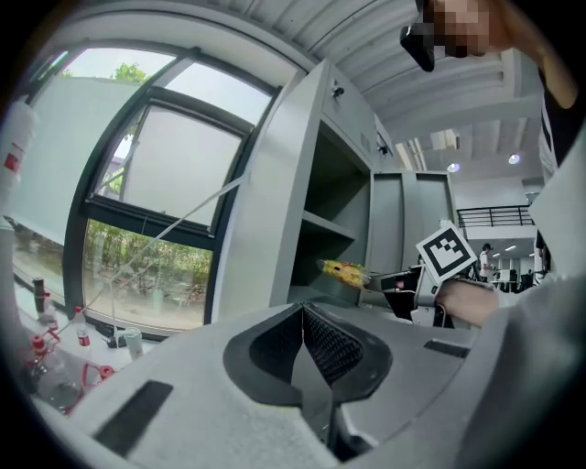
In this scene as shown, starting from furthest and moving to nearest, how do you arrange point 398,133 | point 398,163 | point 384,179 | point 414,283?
point 398,133 > point 398,163 > point 384,179 > point 414,283

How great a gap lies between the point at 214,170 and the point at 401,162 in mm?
1234

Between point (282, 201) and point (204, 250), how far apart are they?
759 mm

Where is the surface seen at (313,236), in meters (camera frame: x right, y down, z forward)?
(0.068, 0.008, 0.568)

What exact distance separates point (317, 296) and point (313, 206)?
1.280 ft

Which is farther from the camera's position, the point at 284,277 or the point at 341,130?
the point at 341,130

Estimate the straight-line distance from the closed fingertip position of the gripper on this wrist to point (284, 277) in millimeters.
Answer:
94

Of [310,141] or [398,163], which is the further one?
[398,163]

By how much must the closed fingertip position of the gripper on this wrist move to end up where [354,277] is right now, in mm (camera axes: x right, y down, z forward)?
(96, 23, 125)

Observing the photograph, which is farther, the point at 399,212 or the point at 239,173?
the point at 239,173

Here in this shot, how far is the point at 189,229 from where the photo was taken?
0.65 m

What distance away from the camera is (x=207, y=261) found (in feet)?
2.47

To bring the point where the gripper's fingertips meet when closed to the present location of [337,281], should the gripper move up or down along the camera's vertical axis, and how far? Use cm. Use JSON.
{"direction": "down", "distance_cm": 10.1}

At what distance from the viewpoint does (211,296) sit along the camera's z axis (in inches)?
26.43

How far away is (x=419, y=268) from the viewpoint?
157 mm

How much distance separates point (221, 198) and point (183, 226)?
26.8 cm

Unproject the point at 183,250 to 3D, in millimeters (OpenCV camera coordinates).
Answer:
(-660, 91, 674)

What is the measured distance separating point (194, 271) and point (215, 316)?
29.7 centimetres

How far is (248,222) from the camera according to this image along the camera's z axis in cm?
37.4

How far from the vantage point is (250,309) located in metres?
0.23

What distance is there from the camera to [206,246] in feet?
2.30

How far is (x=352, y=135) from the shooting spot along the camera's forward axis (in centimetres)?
34.2

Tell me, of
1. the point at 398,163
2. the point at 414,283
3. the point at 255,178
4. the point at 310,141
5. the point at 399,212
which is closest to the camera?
the point at 414,283

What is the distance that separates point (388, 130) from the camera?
51.50 inches

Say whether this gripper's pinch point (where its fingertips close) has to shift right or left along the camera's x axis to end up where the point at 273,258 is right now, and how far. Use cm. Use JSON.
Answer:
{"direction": "left", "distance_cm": 4.3}

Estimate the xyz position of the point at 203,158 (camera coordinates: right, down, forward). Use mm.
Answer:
(-596, -492, 721)

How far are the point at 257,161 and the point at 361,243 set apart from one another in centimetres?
49.5
